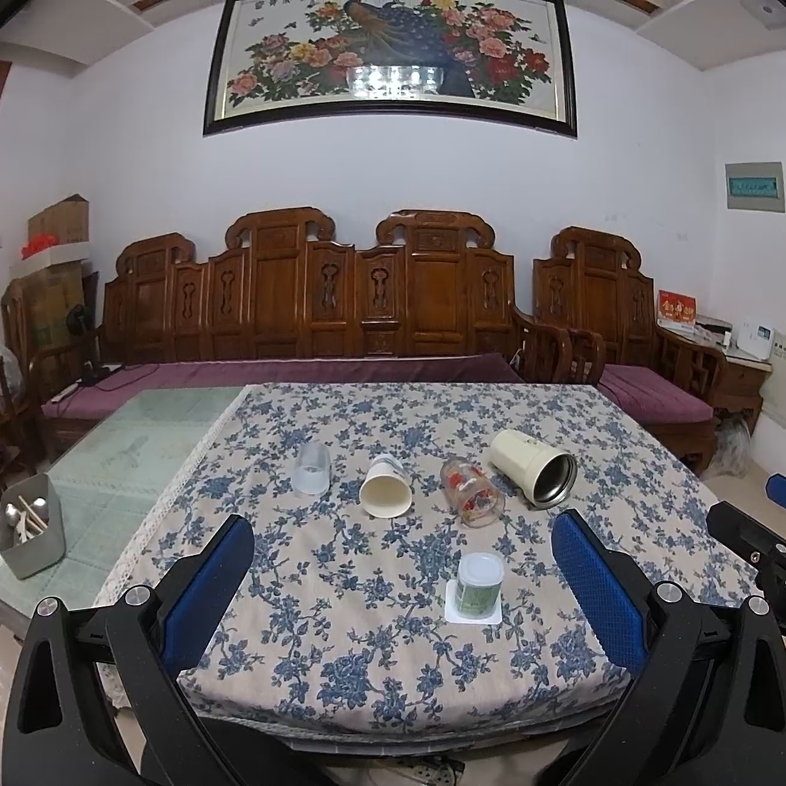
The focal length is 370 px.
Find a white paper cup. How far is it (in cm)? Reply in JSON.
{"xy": [386, 490], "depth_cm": 49.9}
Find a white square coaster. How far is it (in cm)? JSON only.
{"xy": [453, 615], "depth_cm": 35.9}
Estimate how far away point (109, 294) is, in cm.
148.0
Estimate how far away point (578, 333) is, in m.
1.156
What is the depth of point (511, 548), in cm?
45.1
